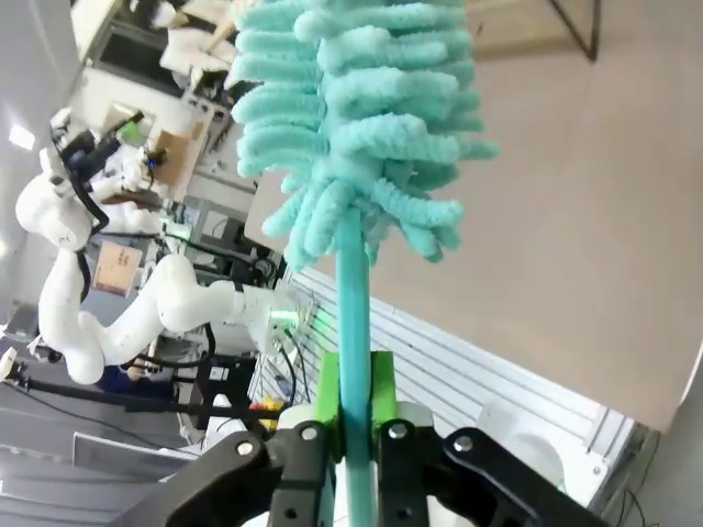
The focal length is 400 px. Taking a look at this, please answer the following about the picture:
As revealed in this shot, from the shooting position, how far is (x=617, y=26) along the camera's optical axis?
15.40 inches

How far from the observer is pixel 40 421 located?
3096 millimetres

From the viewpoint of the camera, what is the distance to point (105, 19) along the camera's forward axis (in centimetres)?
461.6

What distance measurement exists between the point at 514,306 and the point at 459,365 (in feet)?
0.755

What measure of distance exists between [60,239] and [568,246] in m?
0.902

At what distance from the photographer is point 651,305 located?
1.090ft

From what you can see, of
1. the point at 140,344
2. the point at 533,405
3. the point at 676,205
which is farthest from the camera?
the point at 140,344

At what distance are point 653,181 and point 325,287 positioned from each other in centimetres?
83.8

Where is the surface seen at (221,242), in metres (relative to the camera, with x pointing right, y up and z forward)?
(-0.986, 0.223, 2.891)

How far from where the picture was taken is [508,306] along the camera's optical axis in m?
0.479

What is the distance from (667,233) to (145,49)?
7271 millimetres

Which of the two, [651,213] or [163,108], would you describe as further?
[163,108]

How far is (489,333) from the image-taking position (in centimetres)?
49.2

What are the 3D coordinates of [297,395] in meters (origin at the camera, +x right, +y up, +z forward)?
(-0.149, -0.337, 1.036)

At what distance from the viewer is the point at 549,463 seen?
466 mm

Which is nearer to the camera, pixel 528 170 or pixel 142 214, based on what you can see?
pixel 528 170

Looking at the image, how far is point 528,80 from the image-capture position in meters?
0.512
